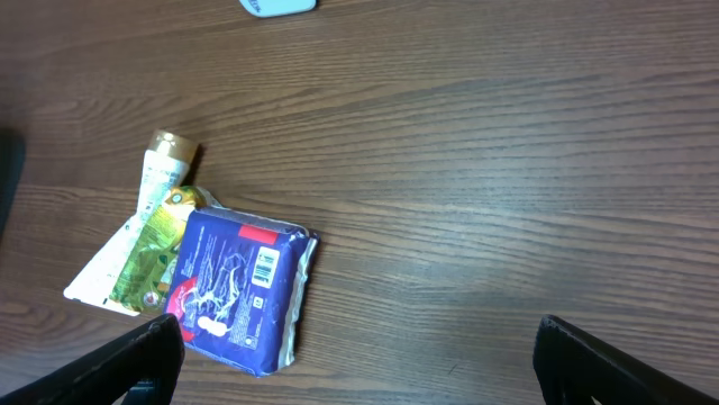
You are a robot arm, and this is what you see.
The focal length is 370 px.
- If the white tube were shoved to the right across the picture, would it head toward the edge or the middle?
- The middle
- In a sideways sweep starting at the far right edge of the camera view, does the gripper line up with the white tube before or after its current spot?
- After
